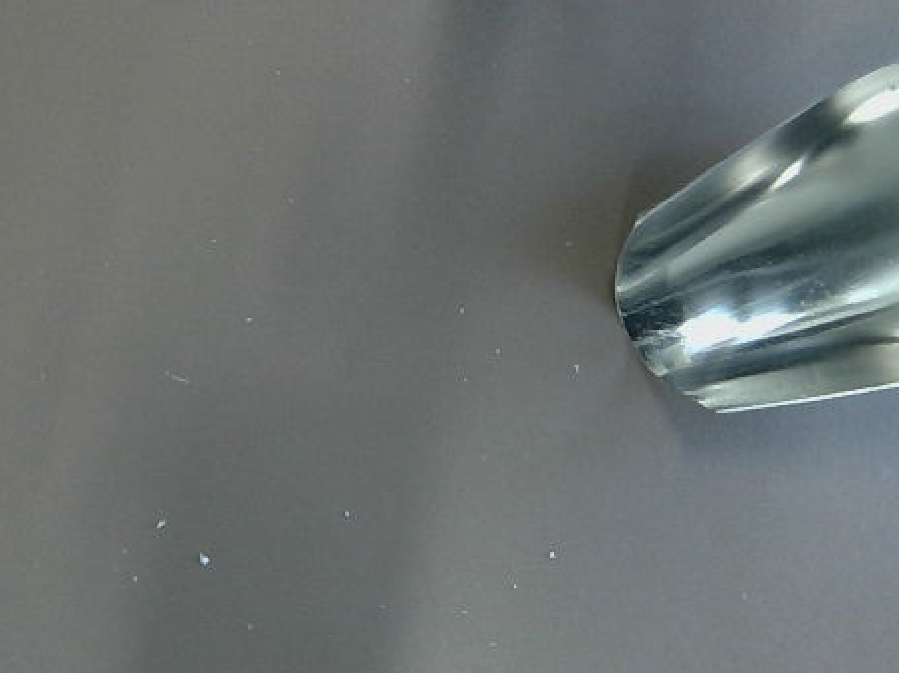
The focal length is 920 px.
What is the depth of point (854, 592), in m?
0.31
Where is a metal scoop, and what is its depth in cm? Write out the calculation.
Pixel: (838, 276)
Opposite edges: (808, 109), (856, 394)
Span in pixels = sqrt((856 - 808)^2 + (394 - 109)^2) = 289 px
Physical span: about 9.5 cm
Distance from the camera = focal length * physical span / span in pixels = 920 * 9.5 / 289 = 30.2 cm
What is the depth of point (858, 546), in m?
0.31
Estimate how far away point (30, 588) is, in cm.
32.0
